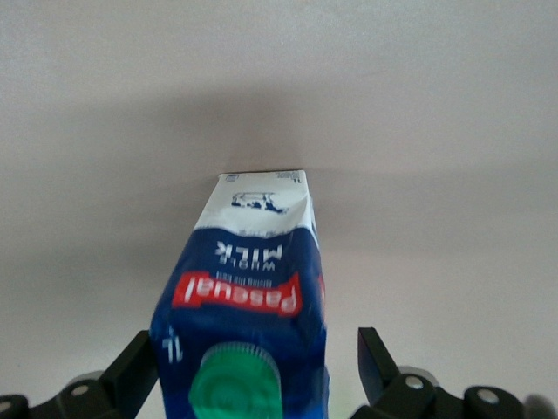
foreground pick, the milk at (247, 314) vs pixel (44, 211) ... milk at (247, 314)
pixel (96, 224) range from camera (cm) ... 31.4
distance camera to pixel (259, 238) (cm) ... 18.7
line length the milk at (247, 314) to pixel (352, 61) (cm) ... 20.6
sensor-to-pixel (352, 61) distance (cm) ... 25.3
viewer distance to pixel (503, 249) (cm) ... 32.2
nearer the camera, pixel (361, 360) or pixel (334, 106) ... pixel (361, 360)
